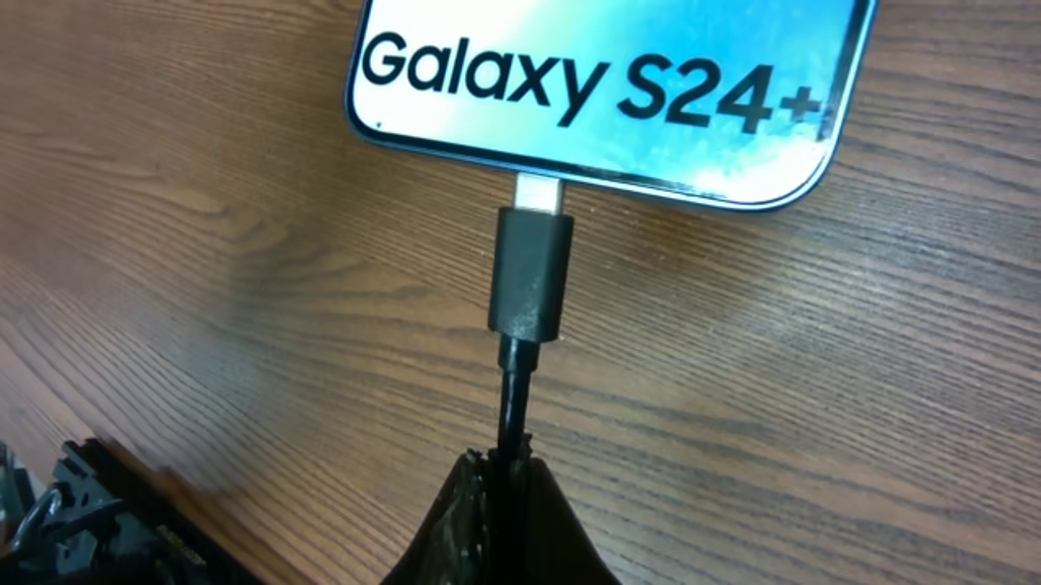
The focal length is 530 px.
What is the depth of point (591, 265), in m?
0.26
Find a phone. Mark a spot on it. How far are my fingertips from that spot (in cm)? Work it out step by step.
Where the fingertips would meet: at (514, 483), depth ~ 9.5 cm
Phone: at (670, 99), depth ~ 7.9 cm
Forward = object depth - fingertip depth = 7.9 - 9.5 = -1.6 cm
Right of the fingertips ~ 2.3 cm
Down from the fingertips ~ -6.3 cm
Distance = sqrt(forward**2 + right**2 + down**2) = sqrt((-1.6)**2 + 2.3**2 + (-6.3)**2) = 6.9 cm
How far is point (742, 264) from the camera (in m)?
0.23
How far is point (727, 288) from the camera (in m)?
0.23
